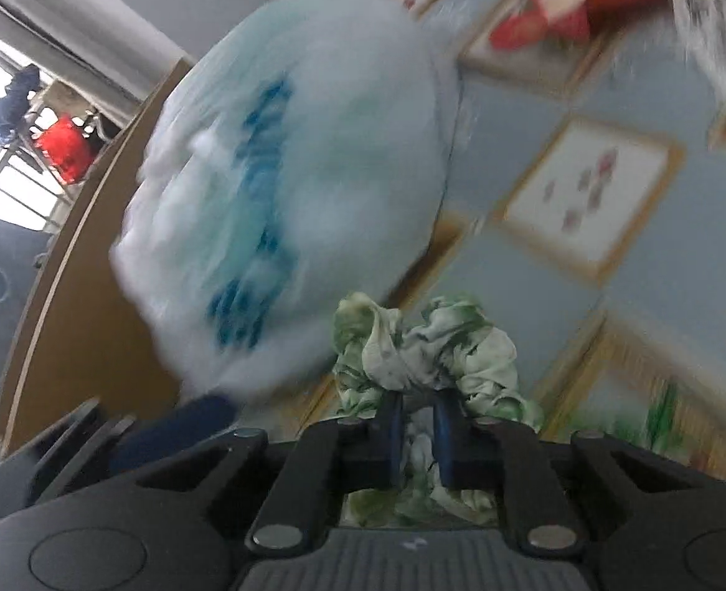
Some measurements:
distance from camera to the point at (353, 47), in cm? Leave out the unit. Answer: 20.9
How far does the camera sit from the point at (92, 229), in cm? Leave out the unit. Answer: 30.0
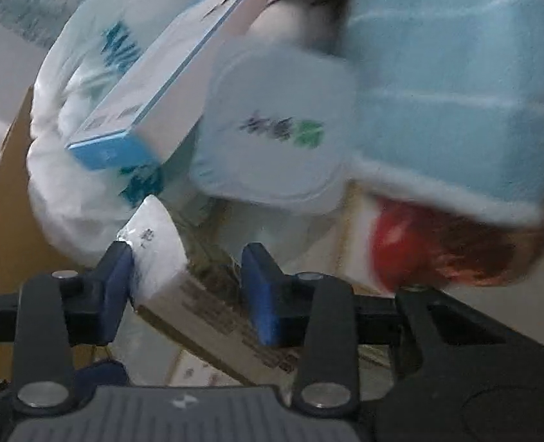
distance from camera to the point at (249, 144), in cm? Leave out the unit. Answer: 18.5
How far does the camera sit from the point at (253, 45), in cm? Leave out the unit. Answer: 18.2
